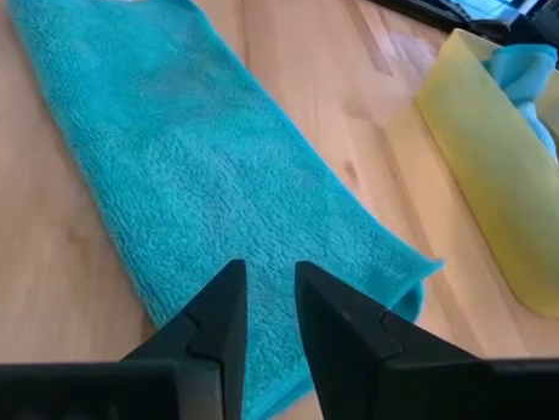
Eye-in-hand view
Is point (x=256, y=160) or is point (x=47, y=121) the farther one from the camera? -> Point (x=256, y=160).
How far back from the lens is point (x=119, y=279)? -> 159 millimetres.
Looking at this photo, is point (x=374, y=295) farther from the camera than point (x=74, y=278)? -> Yes.
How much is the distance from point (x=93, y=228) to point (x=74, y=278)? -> 26 millimetres.
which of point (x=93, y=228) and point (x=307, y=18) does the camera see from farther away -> Point (x=307, y=18).
